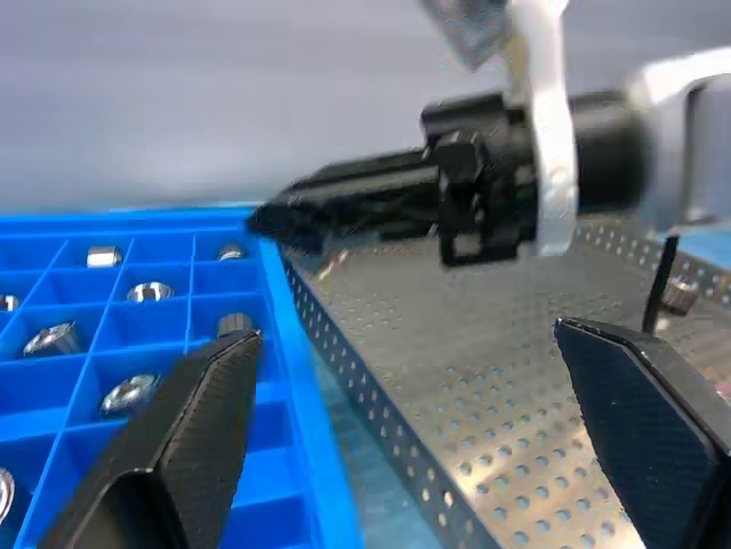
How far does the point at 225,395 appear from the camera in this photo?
0.261ft

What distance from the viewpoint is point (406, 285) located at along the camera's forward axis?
17.06 inches

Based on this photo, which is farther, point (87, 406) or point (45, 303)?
point (45, 303)

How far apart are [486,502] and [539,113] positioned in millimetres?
200

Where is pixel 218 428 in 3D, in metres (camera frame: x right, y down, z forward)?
(-0.025, 0.025, 0.075)

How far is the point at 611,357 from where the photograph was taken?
0.081m

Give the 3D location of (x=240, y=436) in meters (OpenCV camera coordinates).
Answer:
(-0.025, 0.031, 0.086)

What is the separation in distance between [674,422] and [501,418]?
0.798ft

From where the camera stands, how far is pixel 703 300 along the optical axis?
466mm

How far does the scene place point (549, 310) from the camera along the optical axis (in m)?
0.422

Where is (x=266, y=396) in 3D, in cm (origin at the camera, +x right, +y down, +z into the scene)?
(-6.5, 7.6, 28.8)

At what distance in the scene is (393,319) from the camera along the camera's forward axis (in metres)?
0.380

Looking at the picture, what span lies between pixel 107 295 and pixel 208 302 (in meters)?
0.079

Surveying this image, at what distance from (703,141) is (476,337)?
25.8 centimetres

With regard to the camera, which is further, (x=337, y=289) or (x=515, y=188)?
(x=337, y=289)

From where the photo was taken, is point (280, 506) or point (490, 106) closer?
point (490, 106)

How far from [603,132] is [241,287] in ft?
0.970

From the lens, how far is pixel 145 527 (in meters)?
0.061

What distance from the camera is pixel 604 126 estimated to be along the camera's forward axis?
5.34 inches

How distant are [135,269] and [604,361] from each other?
1.058ft

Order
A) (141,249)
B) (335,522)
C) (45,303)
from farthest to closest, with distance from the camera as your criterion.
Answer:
1. (141,249)
2. (45,303)
3. (335,522)

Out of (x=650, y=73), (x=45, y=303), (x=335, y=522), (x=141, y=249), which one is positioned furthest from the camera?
(x=141, y=249)

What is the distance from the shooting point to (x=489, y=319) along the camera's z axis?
0.395 metres
